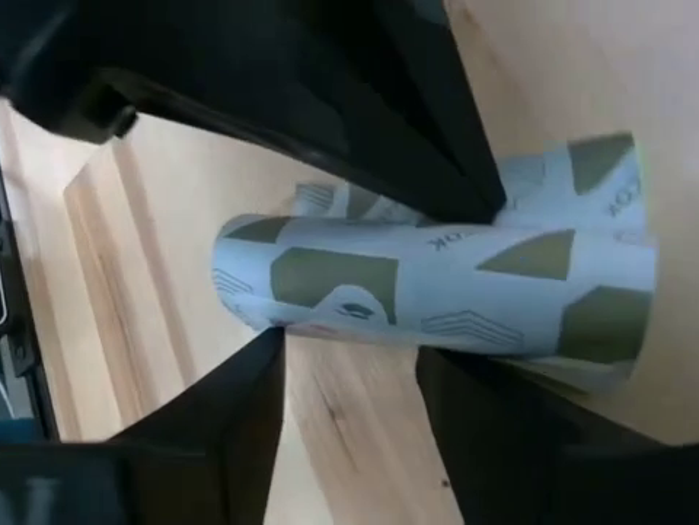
1. Q: distance between point <168, 340> and point <74, 153>? [cm] Roughly is fine.
roughly 9 centimetres
2. Q: distance between point <335, 276> and point <443, 496>? [cm] Roughly is fine.
roughly 6 centimetres
3. Q: distance between point <676, 244> and point <612, 164>? [cm] Roughly is fine.
roughly 2 centimetres
4. What depth would a depth sensor at the camera report for point <74, 153>? [cm] Roughly is fine.
About 18 centimetres.
5. Say the depth of point <335, 276>. [cm] Roughly is fine.
Somewhere near 9 centimetres.
